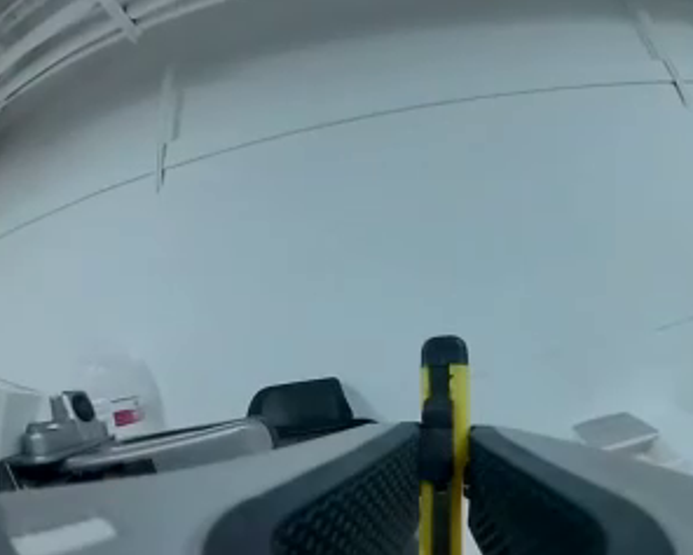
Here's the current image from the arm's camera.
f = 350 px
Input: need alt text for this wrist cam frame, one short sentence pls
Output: A gripper's dark textured fingers hold a yellow and black object in front of a pale, plain surface.
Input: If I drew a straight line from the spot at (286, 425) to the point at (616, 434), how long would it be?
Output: 1.02 m
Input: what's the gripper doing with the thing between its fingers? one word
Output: Holding
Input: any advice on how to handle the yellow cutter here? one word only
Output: Carefully
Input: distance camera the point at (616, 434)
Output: 0.77 m
